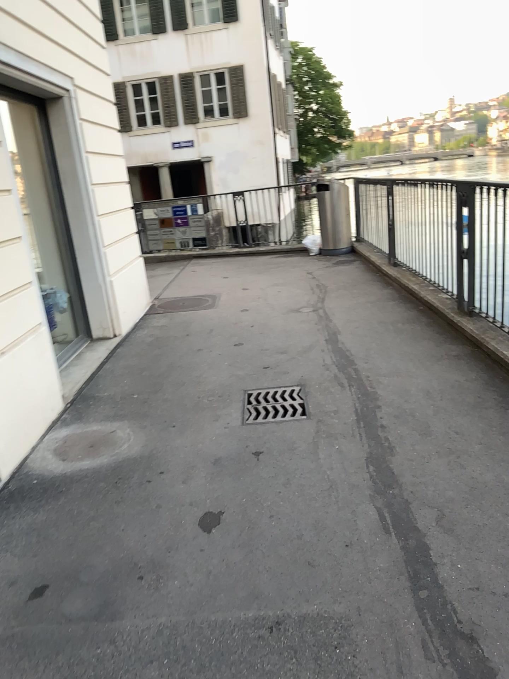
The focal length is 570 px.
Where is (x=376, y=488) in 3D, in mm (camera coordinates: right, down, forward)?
(526, 654, 2461)

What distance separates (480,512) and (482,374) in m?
1.50

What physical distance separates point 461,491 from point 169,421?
5.64ft

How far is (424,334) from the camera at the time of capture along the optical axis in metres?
4.47

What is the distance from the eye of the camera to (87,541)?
230cm

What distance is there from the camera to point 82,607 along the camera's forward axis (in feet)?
6.35

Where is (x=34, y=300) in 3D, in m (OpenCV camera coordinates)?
(-1.34, -0.23, 3.44)

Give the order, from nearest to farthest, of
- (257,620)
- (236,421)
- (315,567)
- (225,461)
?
1. (257,620)
2. (315,567)
3. (225,461)
4. (236,421)

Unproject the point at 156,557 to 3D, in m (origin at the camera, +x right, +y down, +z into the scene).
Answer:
(-0.38, 0.84, 2.16)

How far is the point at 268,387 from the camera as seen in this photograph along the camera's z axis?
379cm

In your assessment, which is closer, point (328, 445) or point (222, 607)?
point (222, 607)

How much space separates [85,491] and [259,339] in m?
2.44

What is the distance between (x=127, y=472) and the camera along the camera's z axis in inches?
111

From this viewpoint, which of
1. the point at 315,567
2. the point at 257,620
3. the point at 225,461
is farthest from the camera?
the point at 225,461

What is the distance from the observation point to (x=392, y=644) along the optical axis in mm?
1654

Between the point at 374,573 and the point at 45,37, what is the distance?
435 centimetres

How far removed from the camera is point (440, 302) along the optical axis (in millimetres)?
4980

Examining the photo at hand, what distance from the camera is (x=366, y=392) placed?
351cm

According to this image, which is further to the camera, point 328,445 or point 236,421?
point 236,421

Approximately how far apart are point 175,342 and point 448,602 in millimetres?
3552

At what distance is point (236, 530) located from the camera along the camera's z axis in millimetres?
2273

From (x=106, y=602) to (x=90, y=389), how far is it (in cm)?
221
